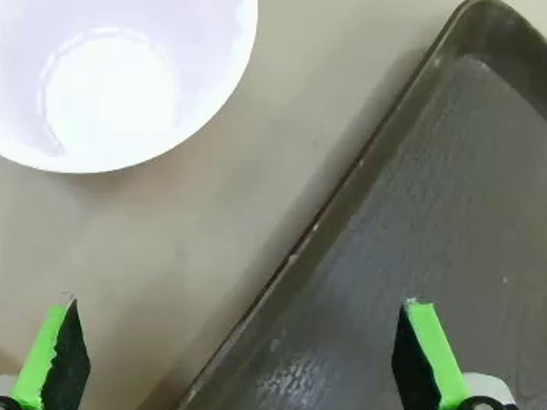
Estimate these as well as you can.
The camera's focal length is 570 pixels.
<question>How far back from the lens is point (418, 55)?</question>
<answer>about 28.0 cm</answer>
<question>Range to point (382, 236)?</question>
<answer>about 26.7 cm</answer>
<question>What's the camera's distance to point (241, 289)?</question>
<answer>about 25.3 cm</answer>
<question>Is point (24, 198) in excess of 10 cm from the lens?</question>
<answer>yep</answer>
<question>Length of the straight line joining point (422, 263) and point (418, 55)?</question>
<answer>about 10.5 cm</answer>
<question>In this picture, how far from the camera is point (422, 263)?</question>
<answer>about 27.0 cm</answer>
